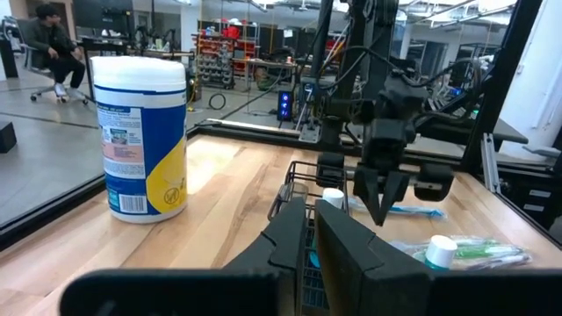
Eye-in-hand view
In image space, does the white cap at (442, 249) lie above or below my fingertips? below
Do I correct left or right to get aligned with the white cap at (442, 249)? right
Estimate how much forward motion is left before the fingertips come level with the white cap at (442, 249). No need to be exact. roughly 19 centimetres
